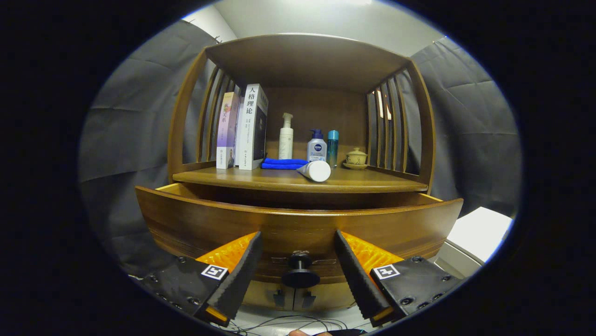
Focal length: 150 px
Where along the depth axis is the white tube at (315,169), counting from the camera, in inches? Its depth is about 9.8 inches.
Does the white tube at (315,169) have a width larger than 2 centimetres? Yes
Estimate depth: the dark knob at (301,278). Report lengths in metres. It's 0.103 metres away.
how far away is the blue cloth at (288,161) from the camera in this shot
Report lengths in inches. Looks like 16.3 inches.
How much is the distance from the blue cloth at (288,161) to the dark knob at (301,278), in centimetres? 34.4 centimetres
